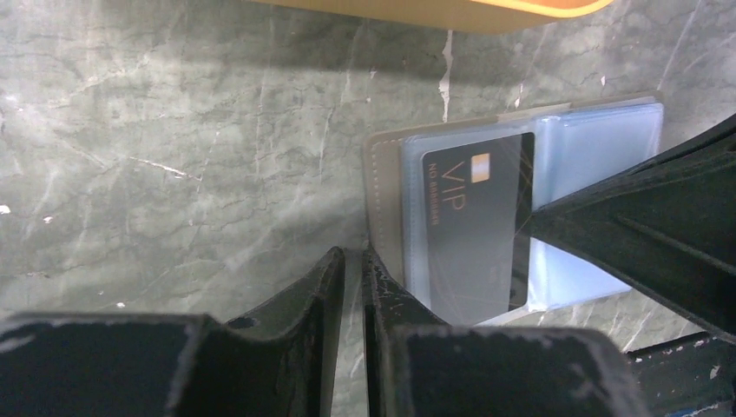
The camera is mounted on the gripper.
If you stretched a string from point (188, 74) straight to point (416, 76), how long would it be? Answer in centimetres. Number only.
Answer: 8.0
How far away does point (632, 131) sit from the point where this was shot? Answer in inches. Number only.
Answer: 7.0
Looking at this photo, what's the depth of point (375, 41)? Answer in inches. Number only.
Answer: 5.3
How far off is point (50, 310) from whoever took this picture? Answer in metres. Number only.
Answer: 0.123
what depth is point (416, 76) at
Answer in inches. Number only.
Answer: 5.7
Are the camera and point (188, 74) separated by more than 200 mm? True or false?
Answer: false
